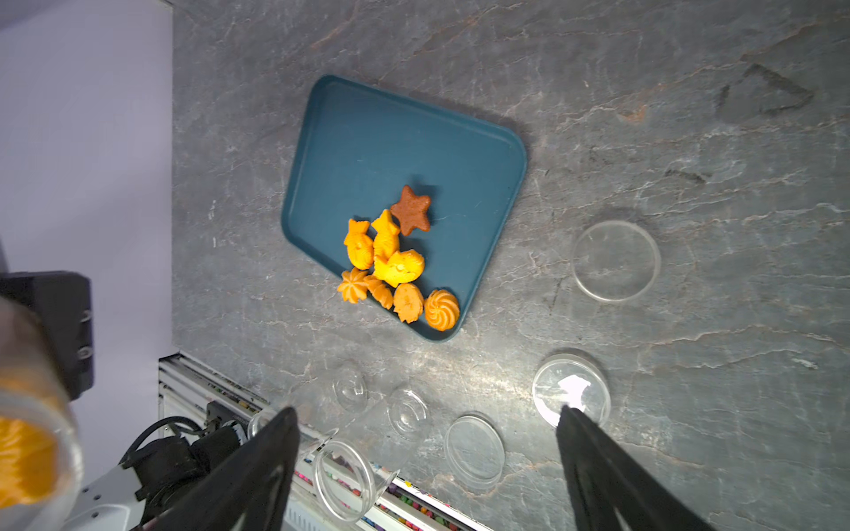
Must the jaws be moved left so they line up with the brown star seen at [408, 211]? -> yes
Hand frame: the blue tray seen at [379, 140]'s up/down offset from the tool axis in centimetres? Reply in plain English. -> Looks like 4.5 centimetres up.
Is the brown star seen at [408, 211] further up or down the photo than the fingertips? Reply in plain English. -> In the photo, the brown star seen at [408, 211] appears further up.
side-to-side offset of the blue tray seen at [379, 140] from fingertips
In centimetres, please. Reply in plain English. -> Approximately 6.2 centimetres left.
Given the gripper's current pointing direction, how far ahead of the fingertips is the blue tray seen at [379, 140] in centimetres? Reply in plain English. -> 32.3 centimetres.
